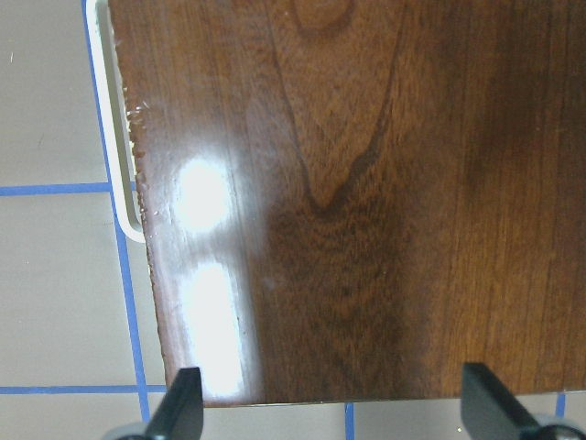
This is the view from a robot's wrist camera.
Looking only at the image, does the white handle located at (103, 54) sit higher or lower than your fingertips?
higher
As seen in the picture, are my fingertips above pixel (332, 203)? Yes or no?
no
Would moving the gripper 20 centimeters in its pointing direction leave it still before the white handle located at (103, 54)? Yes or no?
no
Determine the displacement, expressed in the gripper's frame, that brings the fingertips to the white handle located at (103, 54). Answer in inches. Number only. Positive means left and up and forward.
(5.3, 5.9, 4.8)
